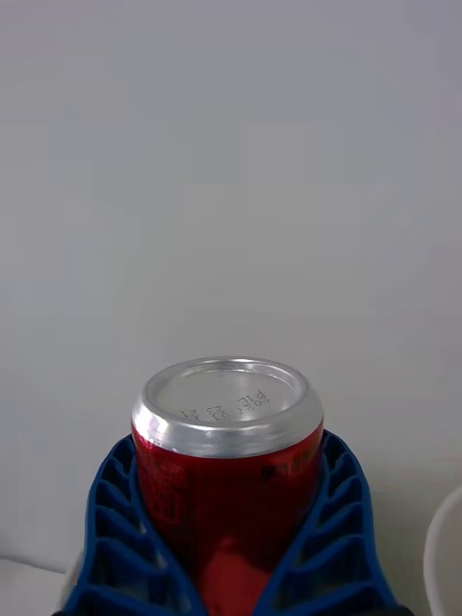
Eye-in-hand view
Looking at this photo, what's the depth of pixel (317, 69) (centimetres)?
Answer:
28.9
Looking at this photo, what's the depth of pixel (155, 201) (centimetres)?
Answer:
37.0
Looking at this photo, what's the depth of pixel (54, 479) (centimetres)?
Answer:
54.1
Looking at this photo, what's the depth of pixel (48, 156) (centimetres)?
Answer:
40.1
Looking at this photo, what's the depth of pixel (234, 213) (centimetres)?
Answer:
34.2
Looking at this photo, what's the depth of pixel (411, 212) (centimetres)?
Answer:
28.6
